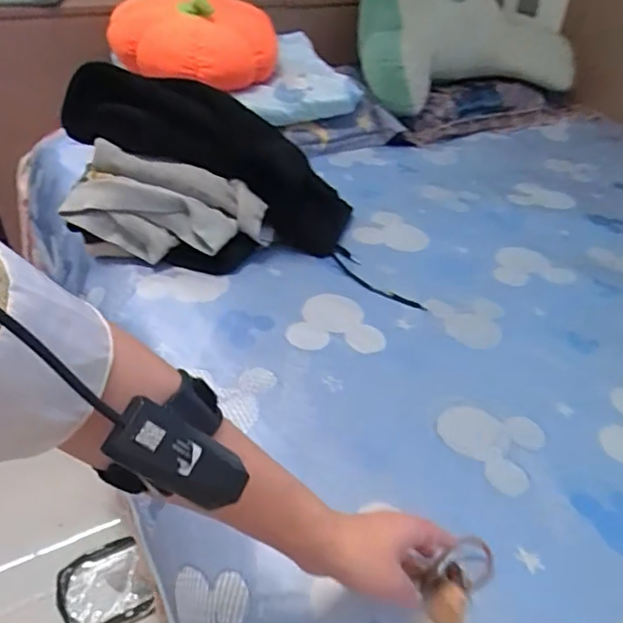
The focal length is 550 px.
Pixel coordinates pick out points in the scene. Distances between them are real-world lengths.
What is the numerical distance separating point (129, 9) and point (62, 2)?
0.546ft

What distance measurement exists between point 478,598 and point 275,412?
0.280m

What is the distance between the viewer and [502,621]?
45.5cm

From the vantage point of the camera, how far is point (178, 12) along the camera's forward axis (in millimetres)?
1174

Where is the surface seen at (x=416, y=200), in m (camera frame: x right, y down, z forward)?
(0.207, -0.218, 1.095)

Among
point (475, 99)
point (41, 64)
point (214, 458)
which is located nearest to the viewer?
point (214, 458)

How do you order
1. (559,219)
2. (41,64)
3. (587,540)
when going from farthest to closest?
(41,64), (559,219), (587,540)

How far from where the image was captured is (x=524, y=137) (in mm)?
1419

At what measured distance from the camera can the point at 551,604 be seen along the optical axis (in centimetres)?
46.8

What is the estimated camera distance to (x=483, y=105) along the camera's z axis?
1.473 metres

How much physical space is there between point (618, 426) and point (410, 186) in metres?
0.658

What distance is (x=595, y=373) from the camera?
0.718m

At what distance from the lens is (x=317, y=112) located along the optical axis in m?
1.241

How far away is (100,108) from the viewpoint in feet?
2.720

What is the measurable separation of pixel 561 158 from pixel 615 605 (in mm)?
1095

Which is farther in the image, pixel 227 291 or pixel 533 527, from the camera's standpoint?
pixel 227 291

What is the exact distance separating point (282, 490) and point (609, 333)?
0.613m

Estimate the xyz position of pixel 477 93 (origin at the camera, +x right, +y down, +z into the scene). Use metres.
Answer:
(0.434, -0.568, 1.464)

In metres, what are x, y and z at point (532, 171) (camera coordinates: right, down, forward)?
(0.504, -0.319, 1.267)

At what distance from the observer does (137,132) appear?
2.744ft

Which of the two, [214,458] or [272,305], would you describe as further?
[272,305]

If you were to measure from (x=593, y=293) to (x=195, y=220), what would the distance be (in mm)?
630

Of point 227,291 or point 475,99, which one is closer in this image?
point 227,291
